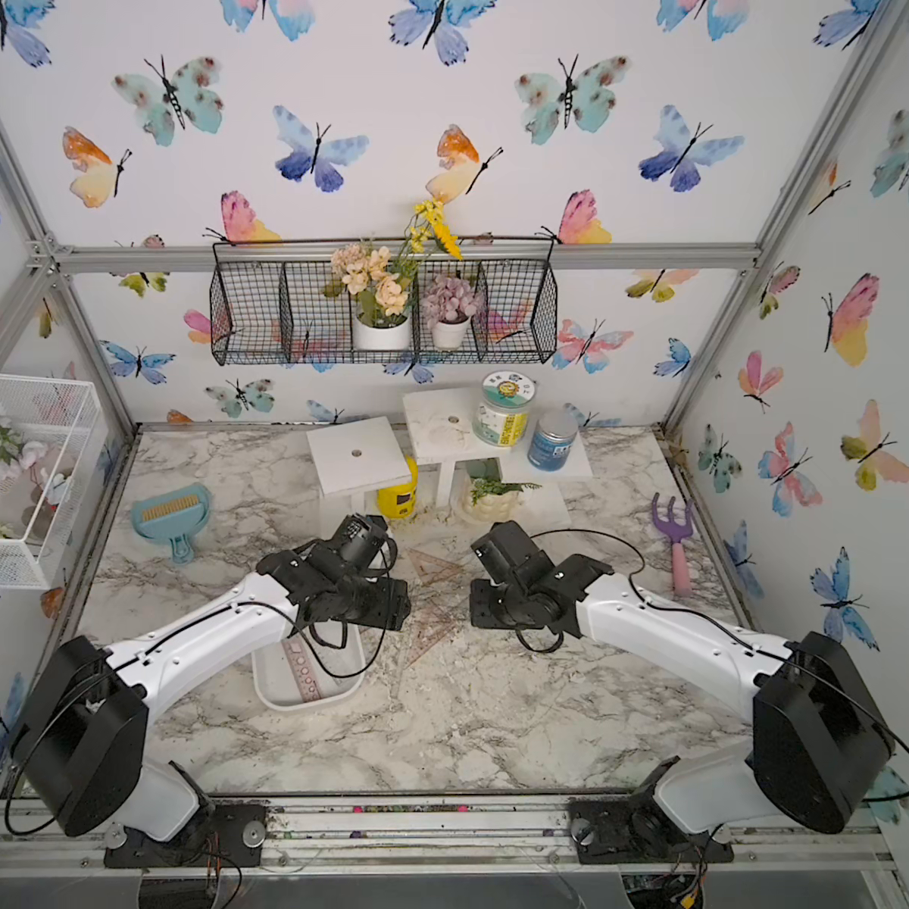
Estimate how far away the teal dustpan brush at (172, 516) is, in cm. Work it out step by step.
True size ≈ 14.5 cm
Opposite edges: (133, 527), (210, 506)
Size in the image = √((210 − 133)² + (527 − 506)²) = 80 px
Focal length ≈ 570 px
Depth = focal length × true size ÷ size in the image = 570 × 14.5 ÷ 80 = 103.3 cm
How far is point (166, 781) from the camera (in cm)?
58.0
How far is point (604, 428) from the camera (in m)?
1.25
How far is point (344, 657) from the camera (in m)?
0.91
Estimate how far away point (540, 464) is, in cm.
94.3
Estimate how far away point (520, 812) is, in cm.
78.4
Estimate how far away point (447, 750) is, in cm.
82.8
